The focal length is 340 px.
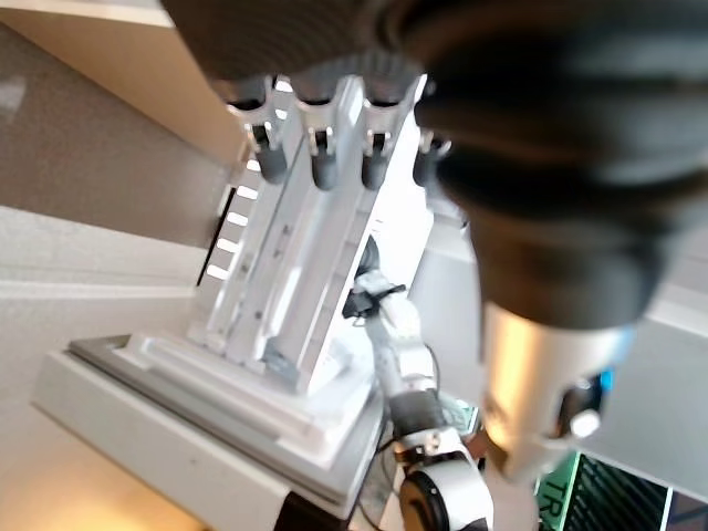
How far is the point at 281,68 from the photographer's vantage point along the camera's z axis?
2.88 inches

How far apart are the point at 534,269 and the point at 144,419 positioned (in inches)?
11.85

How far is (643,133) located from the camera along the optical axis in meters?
0.047

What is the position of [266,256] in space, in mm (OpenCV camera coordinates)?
(-99, -30, 359)

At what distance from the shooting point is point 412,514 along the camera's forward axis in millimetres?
334

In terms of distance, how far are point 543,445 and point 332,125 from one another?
0.503 ft

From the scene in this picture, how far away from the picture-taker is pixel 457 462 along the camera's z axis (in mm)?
344

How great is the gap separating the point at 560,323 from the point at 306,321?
0.282m

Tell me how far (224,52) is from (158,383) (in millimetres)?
297

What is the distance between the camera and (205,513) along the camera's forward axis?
23.8 cm

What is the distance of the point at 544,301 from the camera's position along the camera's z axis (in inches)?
2.61

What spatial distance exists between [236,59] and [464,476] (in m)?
0.370

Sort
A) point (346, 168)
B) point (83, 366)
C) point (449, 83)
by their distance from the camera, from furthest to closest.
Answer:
point (346, 168), point (83, 366), point (449, 83)

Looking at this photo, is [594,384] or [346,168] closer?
[594,384]

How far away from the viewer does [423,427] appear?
1.172 feet

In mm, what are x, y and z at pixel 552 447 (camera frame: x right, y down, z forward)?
(65, 55, 118)

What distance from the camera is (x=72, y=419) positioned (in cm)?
28.2

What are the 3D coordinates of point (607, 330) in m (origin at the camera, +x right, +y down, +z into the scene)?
(0.048, 0.009, 0.068)

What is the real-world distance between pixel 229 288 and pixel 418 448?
254mm

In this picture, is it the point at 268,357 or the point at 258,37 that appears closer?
the point at 258,37

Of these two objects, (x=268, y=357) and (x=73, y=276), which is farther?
(x=73, y=276)

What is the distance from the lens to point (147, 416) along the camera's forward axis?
10.43 inches

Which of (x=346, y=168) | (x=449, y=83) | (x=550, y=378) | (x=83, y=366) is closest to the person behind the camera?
(x=449, y=83)
